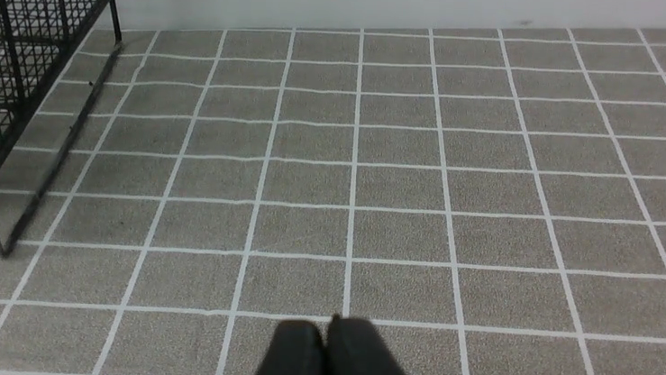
What's the camera's distance to pixel (352, 338)? Reply in plain English. The image puts pixel (352, 338) at a depth of 10.7 centimetres.
Can you tell how far pixel (597, 120) is from the camera? Reply in plain English. From the lens, pixel (597, 120) is about 49.6 centimetres away.
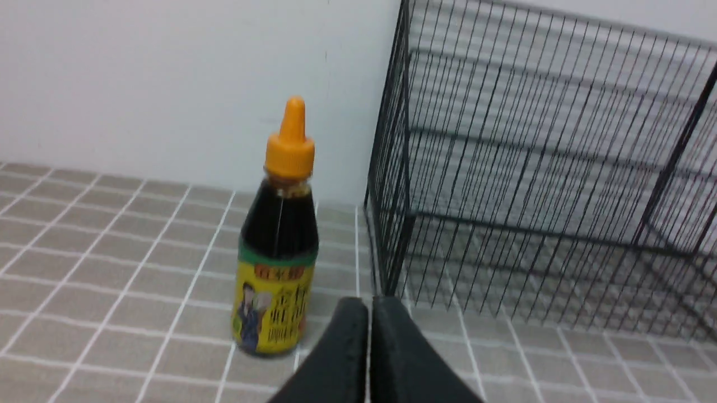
What's the camera's distance to pixel (243, 113)? Reply in plain English. The image puts pixel (243, 113) at a depth of 55.4 centimetres.
Can you tell how far pixel (487, 63) is from the camera? Reply in plain English. From the lens, pixel (487, 63) is about 54.9 centimetres away.
